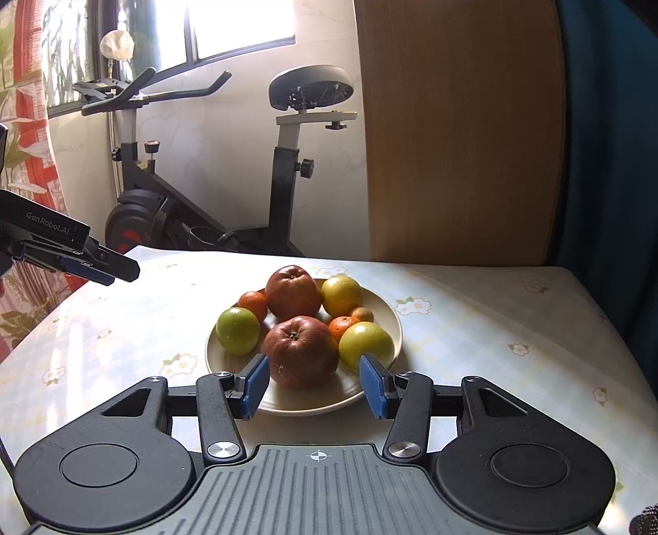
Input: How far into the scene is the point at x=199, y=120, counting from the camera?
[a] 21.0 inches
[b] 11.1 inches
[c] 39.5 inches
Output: [c]
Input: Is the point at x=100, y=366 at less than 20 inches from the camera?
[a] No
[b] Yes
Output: [b]
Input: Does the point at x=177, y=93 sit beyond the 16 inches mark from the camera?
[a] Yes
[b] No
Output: [a]
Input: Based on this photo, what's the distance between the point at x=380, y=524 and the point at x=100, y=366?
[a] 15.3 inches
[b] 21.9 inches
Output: [a]
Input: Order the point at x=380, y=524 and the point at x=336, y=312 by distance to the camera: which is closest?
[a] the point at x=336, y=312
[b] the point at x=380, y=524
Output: [b]
